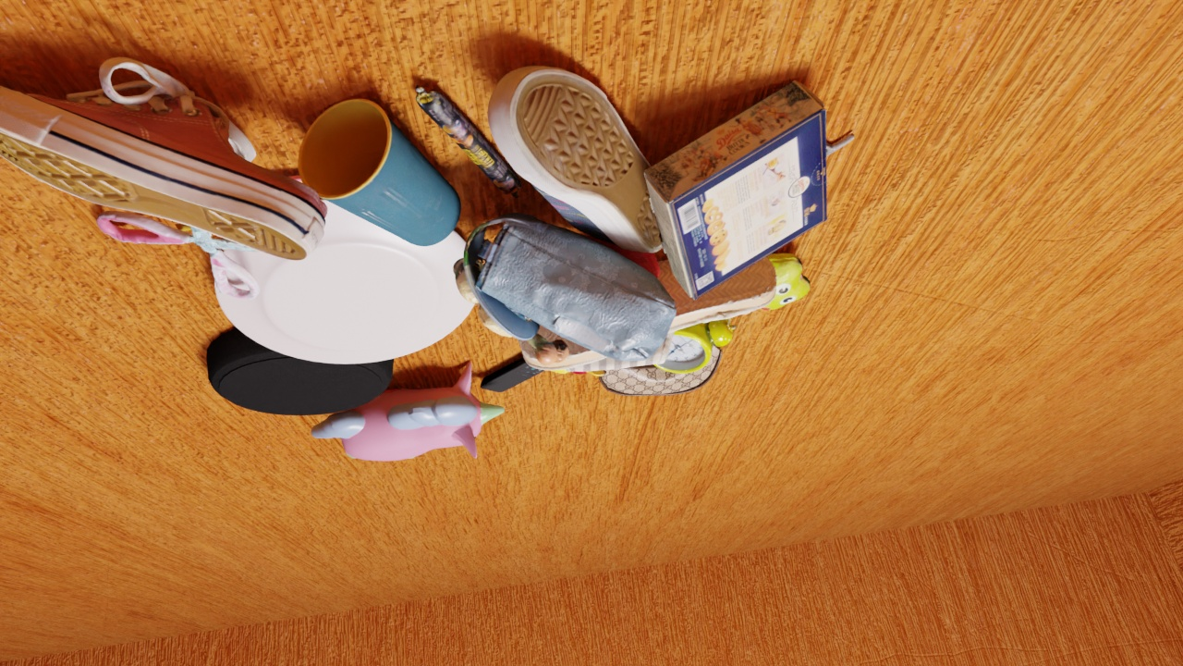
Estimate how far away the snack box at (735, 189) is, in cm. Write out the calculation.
Opposite edges: (662, 239), (827, 140)
True size across the line of sight ≈ 16.0 cm
Apparent size = √((827 - 662)² + (239 - 140)²) = 192 px
Focal length ≈ 850 px
Distance from the camera = focal length × true size / apparent size = 850 × 16.0 / 192 = 70.8 cm
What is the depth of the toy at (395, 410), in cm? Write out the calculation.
Opposite edges: (311, 435), (471, 377)
True size across the line of sight ≈ 21.6 cm
Apparent size = √((471 - 311)² + (435 - 377)²) = 170 px
Distance from the camera = focal length × true size / apparent size = 850 × 21.6 / 170 = 108.0 cm
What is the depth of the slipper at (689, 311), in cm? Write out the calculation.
Opposite edges: (551, 370), (766, 257)
True size across the line of sight ≈ 25.1 cm
Apparent size = √((766 - 551)² + (370 - 257)²) = 243 px
Distance from the camera = focal length × true size / apparent size = 850 × 25.1 / 243 = 87.8 cm
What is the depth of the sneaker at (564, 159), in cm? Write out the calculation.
Opposite edges: (497, 83), (661, 248)
True size across the line of sight ≈ 18.5 cm
Apparent size = √((661 - 497)² + (248 - 83)²) = 233 px
Distance from the camera = focal length × true size / apparent size = 850 × 18.5 / 233 = 67.5 cm
